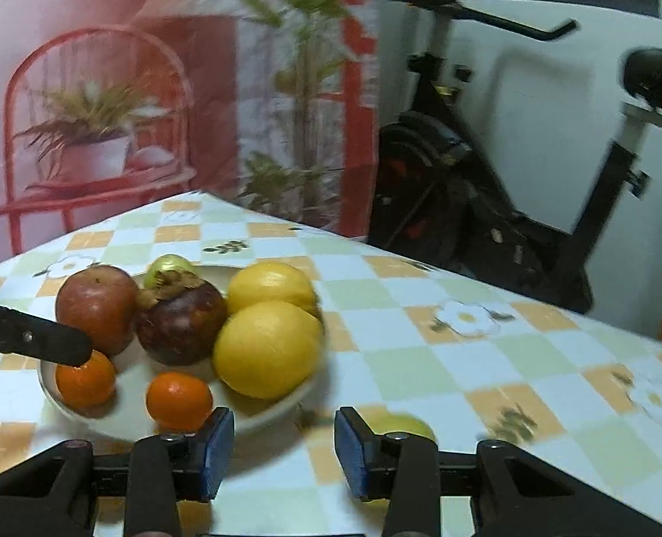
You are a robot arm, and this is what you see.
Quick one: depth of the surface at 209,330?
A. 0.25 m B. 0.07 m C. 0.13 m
A. 0.25 m
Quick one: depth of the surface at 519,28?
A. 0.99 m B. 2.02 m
A. 0.99 m
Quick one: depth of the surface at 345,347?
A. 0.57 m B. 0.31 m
B. 0.31 m
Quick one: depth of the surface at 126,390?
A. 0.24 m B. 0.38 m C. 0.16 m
A. 0.24 m
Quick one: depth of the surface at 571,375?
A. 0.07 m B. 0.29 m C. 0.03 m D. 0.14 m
B. 0.29 m
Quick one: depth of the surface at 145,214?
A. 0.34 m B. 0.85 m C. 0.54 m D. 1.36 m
C. 0.54 m
